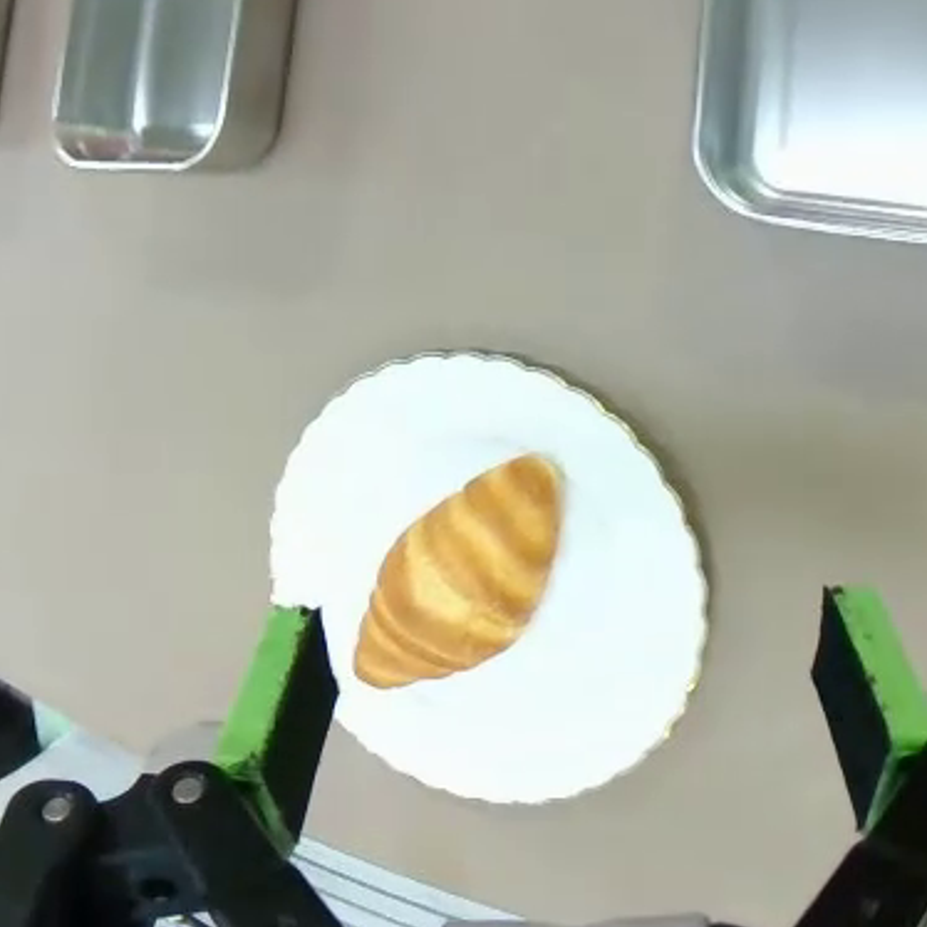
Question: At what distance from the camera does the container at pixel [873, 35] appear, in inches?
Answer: Around 12.9 in.

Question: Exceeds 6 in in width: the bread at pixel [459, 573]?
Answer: Nope.

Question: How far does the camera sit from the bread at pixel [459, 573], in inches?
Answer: Around 14.9 in.

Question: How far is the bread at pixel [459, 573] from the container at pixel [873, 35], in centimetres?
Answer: Around 28.5 cm.

